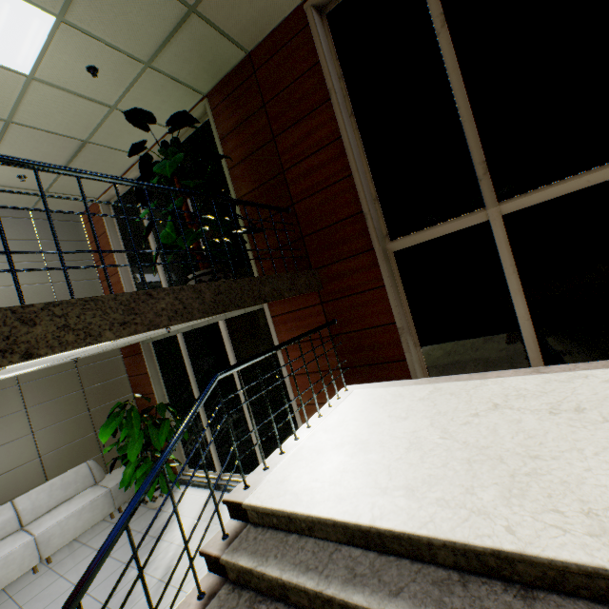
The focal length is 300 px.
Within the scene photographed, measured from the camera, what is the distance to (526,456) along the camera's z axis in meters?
1.95

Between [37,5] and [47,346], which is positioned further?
[37,5]

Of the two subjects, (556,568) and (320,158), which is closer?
(556,568)

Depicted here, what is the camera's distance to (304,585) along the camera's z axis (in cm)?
169

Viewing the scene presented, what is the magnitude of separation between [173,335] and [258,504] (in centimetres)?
526

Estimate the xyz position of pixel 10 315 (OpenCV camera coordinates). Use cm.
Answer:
(-154, 6, 160)

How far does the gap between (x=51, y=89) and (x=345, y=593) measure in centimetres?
623

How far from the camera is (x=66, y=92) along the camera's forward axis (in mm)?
4207

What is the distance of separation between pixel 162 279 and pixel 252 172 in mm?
3273

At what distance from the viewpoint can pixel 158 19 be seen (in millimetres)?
3607

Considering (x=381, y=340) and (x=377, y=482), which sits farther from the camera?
(x=381, y=340)

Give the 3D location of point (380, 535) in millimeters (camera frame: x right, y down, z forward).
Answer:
(435, 1325, 1749)

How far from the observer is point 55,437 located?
631cm

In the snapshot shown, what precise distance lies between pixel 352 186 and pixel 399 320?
1.83 m

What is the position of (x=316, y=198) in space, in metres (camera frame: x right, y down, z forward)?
(0.17, -1.48, 4.24)

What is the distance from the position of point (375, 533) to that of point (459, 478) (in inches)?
25.2

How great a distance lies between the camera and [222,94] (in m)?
4.81

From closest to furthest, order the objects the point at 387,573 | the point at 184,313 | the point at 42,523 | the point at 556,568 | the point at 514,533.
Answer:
the point at 556,568 → the point at 514,533 → the point at 387,573 → the point at 184,313 → the point at 42,523

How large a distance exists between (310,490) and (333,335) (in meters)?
2.42

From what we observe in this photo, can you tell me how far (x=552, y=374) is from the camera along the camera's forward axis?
9.69ft

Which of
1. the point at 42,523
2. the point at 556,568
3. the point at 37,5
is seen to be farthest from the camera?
the point at 42,523

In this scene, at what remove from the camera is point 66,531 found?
17.9 ft

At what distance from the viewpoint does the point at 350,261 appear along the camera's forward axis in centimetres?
412
